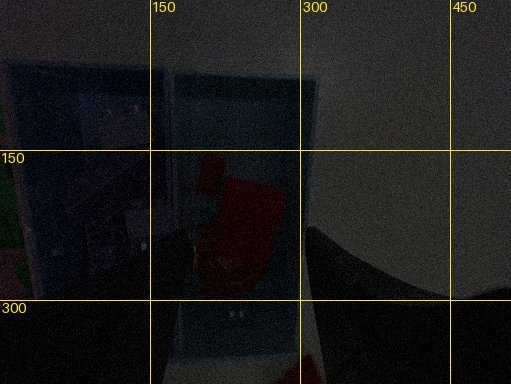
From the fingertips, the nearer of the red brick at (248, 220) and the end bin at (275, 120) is the red brick.
